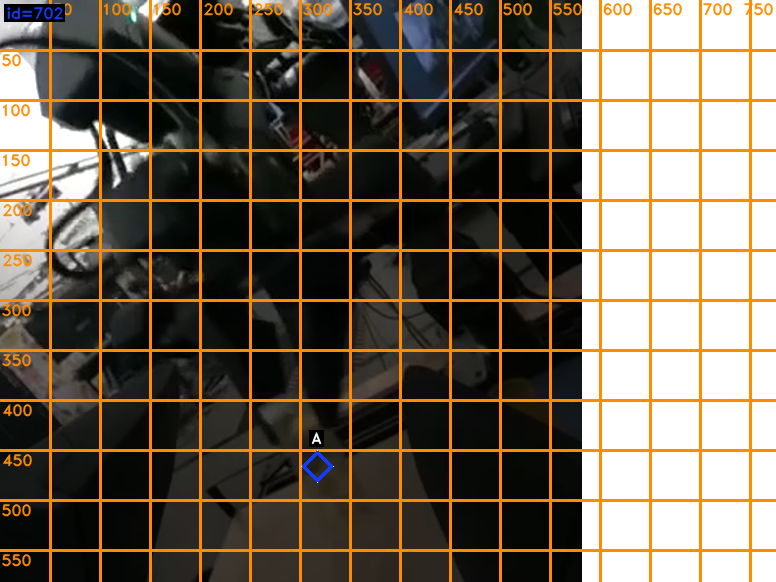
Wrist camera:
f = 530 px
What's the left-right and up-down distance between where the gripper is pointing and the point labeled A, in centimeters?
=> right 2; down 10
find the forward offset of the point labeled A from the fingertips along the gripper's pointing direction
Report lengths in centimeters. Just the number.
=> 10
